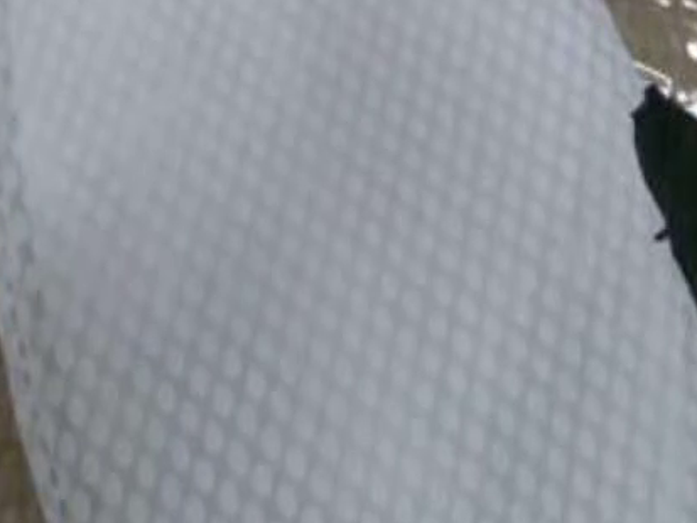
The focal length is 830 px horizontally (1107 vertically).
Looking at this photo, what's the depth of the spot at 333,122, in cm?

The depth is 14.1 cm.

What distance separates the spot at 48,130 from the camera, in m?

It's about 0.135 m away.

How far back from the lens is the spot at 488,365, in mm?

About 137 mm.

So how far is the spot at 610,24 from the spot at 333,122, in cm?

Approximately 5.2 cm.

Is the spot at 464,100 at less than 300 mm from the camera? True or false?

True

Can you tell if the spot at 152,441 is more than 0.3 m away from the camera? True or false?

False

